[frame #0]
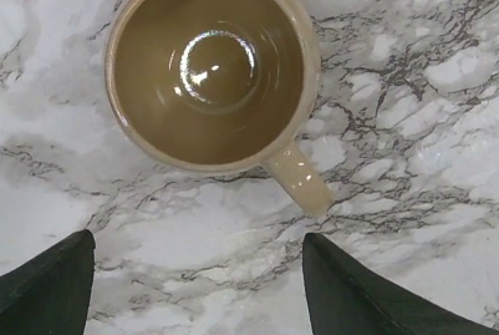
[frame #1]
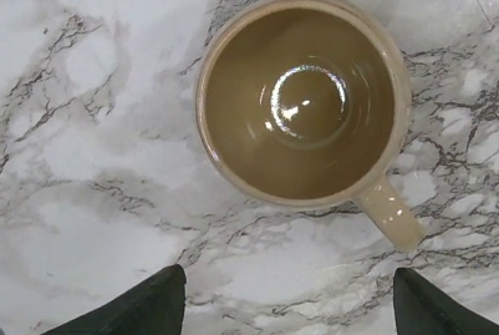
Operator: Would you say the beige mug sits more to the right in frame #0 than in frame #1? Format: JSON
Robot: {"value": "no"}
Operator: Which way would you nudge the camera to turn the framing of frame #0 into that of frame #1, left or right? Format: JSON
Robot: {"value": "left"}
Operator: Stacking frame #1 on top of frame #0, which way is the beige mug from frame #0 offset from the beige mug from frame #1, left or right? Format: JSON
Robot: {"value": "left"}
